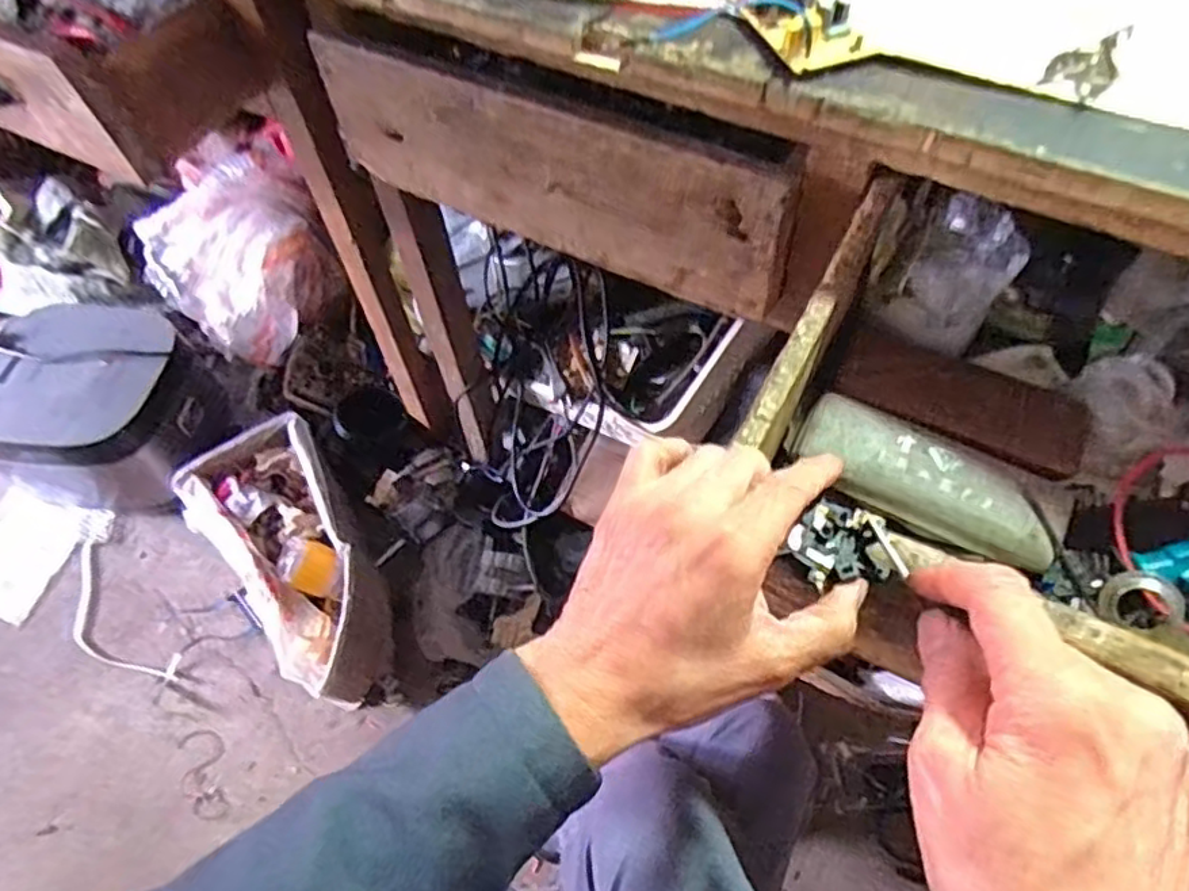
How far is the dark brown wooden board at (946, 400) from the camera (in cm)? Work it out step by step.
Opposite edges: (842, 356), (1085, 449)
Physical span ≈ 15.8 cm
Span in pixels = √((1085 - 842)² + (449 - 356)²) = 260 px
Focal length ≈ 760 px
Distance from the camera = focal length · physical span / span in pixels = 760 · 15.8 / 260 = 46.2 cm
